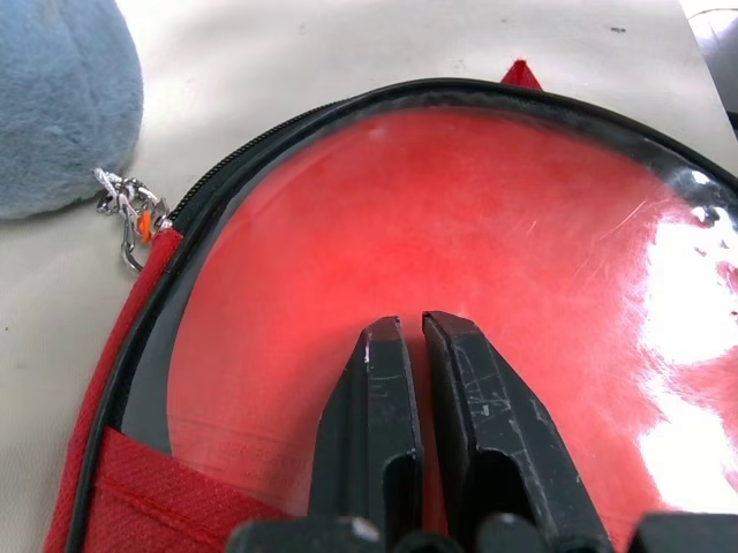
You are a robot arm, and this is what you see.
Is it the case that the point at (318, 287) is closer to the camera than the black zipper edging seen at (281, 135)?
Yes
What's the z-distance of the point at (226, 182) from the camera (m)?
0.121
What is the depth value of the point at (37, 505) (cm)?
9.2
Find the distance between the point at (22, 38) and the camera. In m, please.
0.100
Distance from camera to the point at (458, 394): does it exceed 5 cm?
Yes
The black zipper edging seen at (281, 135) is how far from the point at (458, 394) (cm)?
9.6
